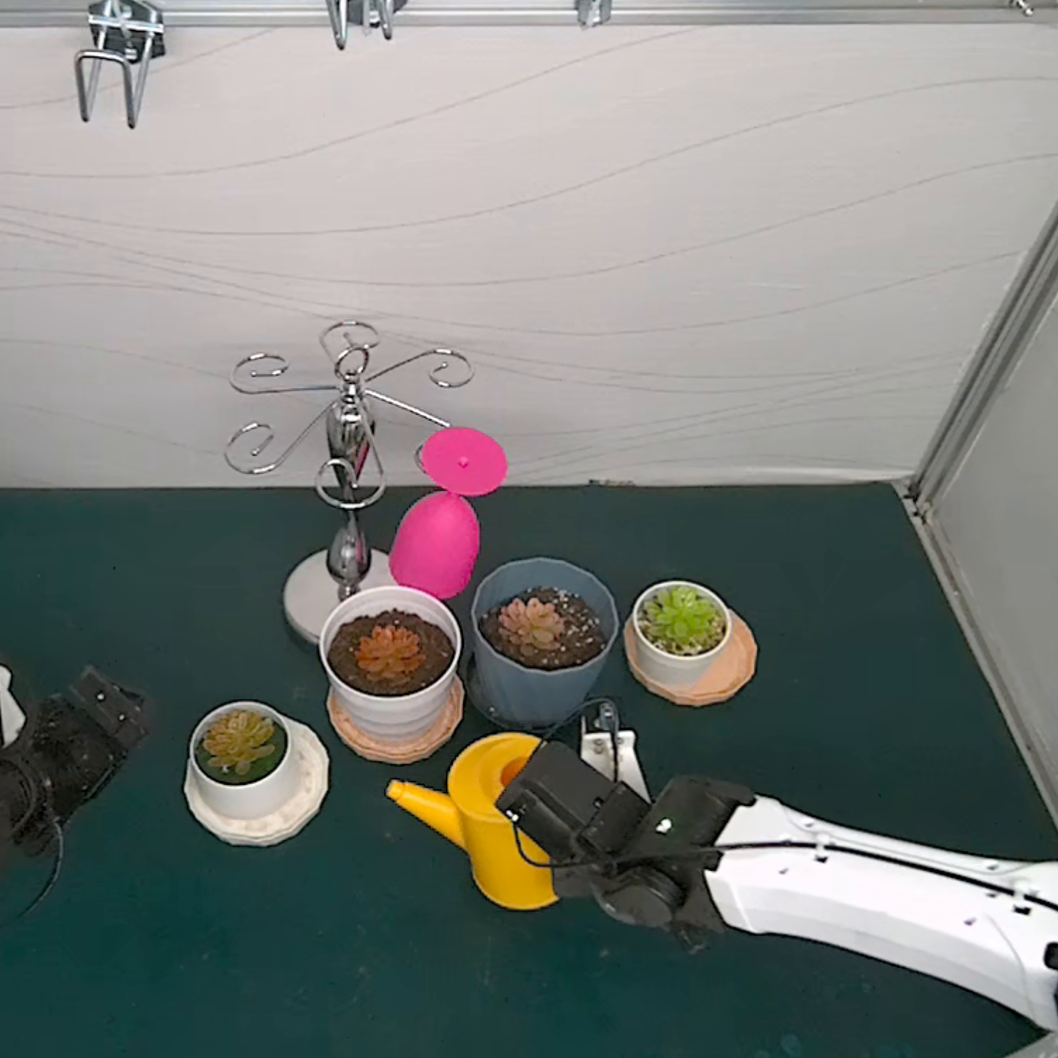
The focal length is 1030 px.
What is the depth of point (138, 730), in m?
0.70
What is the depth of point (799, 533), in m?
1.23
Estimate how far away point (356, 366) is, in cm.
88.3
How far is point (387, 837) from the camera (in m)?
0.95
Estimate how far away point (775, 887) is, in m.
0.55
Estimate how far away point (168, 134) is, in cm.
92.7
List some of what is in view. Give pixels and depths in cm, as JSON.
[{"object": "terracotta speckled saucer", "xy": [384, 753], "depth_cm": 99.8}, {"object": "chrome glass holder stand", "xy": [346, 415], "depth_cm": 91.0}, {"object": "peach faceted saucer", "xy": [737, 661], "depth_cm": 107.9}, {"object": "grey-blue pot pink succulent", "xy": [539, 629], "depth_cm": 98.0}, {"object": "white ribbed pot red succulent", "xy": [391, 652], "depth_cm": 95.8}, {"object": "small white pot green succulent", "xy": [680, 625], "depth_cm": 98.3}]
